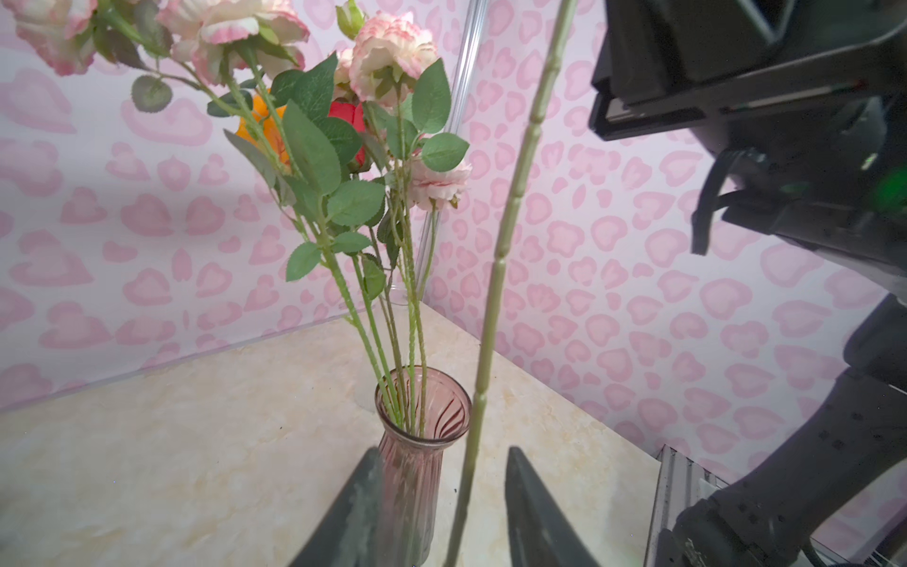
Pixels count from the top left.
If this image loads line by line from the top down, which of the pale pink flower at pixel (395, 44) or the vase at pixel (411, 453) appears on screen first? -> the pale pink flower
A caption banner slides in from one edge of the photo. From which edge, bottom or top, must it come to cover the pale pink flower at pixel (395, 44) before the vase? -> top
